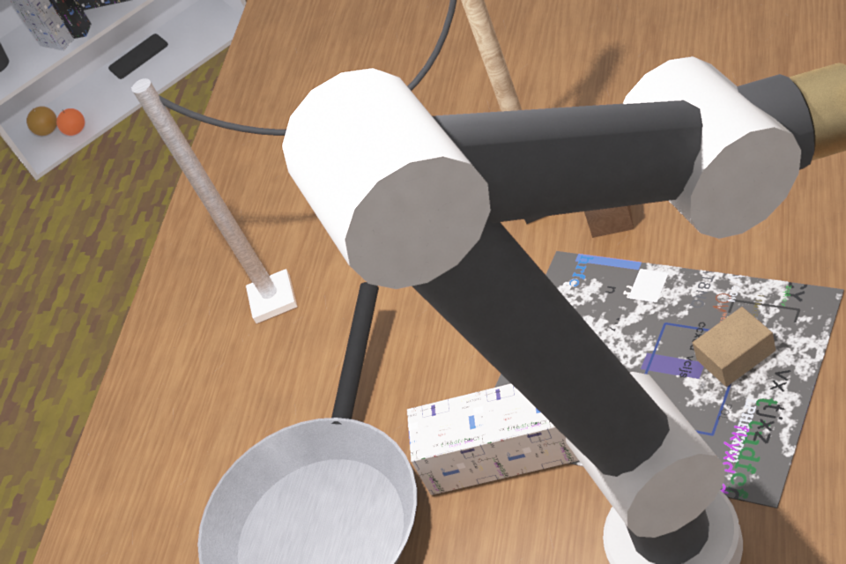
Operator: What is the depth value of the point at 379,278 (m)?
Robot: 0.82 m
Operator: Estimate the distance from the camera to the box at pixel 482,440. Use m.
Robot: 1.34 m
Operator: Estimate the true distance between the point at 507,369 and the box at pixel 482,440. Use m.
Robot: 0.38 m
